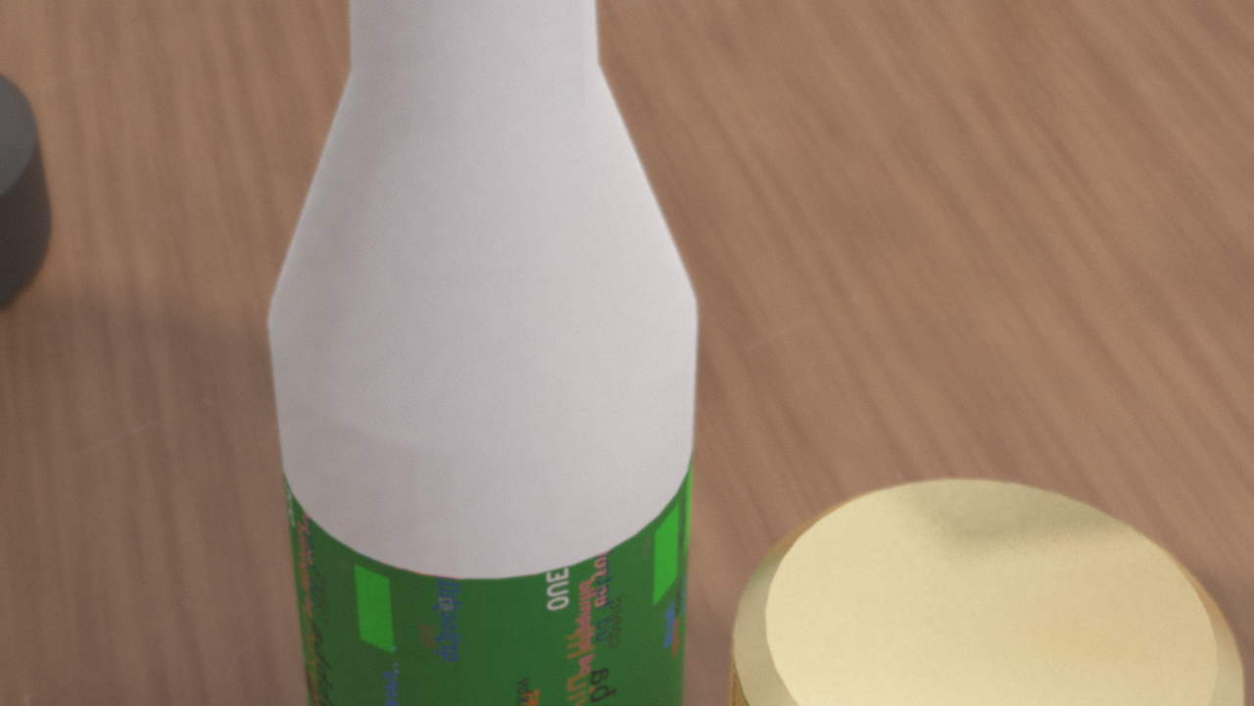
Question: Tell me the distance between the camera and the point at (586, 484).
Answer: 31.1 cm.

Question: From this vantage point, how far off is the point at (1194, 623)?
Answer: 30.1 cm.

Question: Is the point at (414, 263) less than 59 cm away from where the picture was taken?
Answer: Yep.

